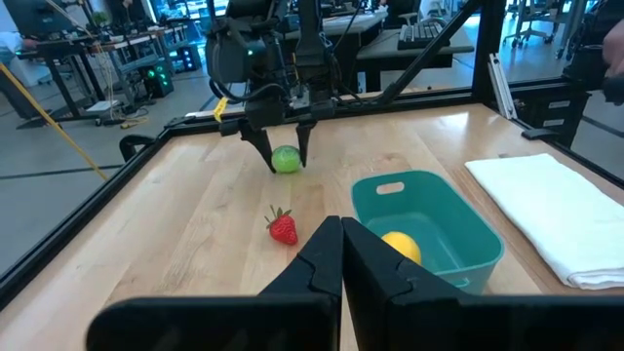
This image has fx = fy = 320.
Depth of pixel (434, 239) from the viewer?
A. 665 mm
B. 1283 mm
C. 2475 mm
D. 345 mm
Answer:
D
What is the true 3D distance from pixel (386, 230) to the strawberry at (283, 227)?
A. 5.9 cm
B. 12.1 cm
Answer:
B
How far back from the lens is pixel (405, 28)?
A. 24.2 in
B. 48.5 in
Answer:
B
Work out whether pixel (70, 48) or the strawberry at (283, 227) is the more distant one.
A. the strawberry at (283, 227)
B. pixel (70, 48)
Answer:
B
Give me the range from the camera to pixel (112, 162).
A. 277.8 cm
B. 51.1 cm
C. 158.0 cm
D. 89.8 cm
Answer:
A
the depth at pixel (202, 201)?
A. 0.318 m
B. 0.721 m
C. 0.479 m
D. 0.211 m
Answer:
C
